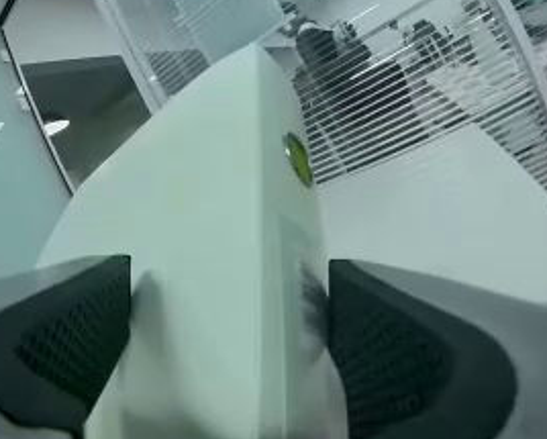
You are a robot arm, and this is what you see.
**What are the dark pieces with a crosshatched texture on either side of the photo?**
They look like the gripper's fingertips.

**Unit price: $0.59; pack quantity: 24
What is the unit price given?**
The unit price given is $0.59.

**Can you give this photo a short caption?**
Gripper view in a bright office with striped glass

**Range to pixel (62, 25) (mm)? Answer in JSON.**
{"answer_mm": 1658}

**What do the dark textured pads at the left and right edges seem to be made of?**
Black rubber or plastic

